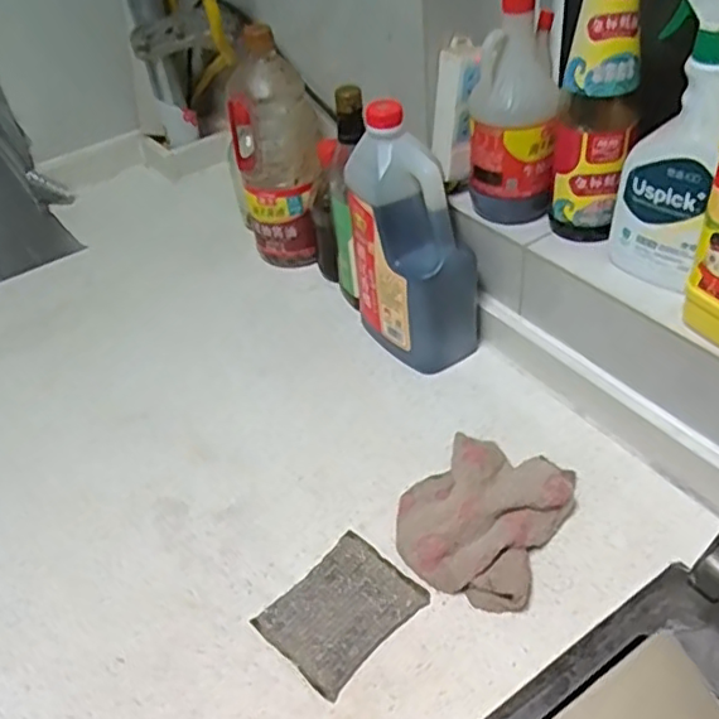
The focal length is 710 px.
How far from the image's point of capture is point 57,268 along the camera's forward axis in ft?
3.772

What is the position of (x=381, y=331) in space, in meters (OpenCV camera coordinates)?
(0.025, -0.032, 0.795)

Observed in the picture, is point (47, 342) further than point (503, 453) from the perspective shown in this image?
Yes

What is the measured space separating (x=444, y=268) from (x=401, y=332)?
0.095 metres

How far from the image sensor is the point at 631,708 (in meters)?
0.444

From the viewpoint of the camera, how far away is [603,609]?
22.16 inches

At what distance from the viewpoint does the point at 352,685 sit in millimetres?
532

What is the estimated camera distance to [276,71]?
2.825 feet

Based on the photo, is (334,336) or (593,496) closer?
(593,496)

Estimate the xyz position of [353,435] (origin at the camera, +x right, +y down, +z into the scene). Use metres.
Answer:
(-0.006, 0.077, 0.723)

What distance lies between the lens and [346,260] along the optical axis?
0.842m

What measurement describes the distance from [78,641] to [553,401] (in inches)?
19.29

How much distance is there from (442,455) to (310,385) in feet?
0.596

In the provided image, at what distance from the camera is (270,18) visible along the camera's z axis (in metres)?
0.966

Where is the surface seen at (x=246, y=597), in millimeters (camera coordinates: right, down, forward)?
(-95, 200, 602)

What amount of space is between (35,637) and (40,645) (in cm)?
1.1

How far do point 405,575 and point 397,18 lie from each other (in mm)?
529

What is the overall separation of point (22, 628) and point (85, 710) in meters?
0.106

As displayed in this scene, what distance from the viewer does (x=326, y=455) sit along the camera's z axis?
27.79 inches

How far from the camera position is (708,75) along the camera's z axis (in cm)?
53.0

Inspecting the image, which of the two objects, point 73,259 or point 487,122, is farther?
point 73,259

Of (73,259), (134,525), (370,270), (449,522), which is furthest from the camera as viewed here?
(73,259)

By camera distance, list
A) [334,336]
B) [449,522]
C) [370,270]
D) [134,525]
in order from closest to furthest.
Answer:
[449,522], [134,525], [370,270], [334,336]
